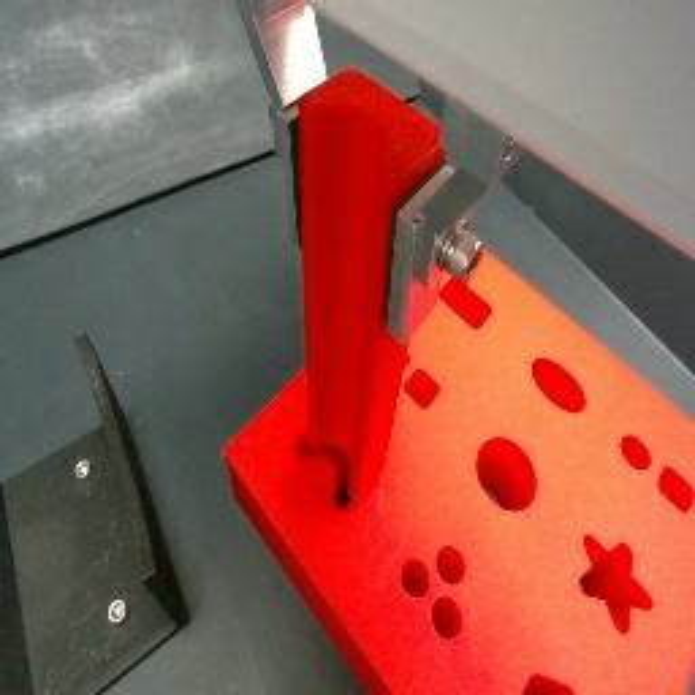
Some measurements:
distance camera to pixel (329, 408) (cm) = 20.4
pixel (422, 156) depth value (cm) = 12.1
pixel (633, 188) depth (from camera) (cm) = 6.1
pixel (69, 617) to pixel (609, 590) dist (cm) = 30.7
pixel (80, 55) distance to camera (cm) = 37.3
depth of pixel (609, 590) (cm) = 24.3
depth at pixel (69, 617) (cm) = 23.4
